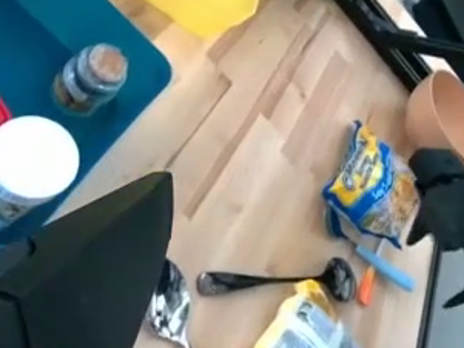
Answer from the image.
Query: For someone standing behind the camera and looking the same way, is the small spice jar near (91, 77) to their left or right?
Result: left
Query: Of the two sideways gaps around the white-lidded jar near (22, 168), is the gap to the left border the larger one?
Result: no
